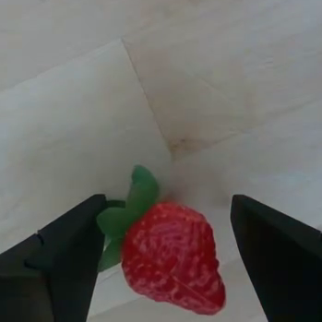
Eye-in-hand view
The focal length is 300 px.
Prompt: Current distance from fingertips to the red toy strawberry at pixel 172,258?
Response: 2.4 cm

